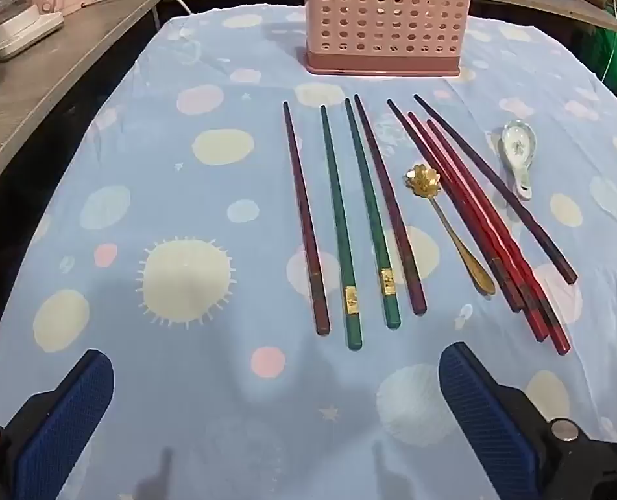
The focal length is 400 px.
Operator: Find any green chopsticks and give the pixel. Don't guess: give "skip" if it isn't shown.
Robot: 342,228
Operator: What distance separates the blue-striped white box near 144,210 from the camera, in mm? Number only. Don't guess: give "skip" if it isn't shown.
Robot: skip
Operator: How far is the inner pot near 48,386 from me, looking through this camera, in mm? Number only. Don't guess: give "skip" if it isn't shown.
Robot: skip
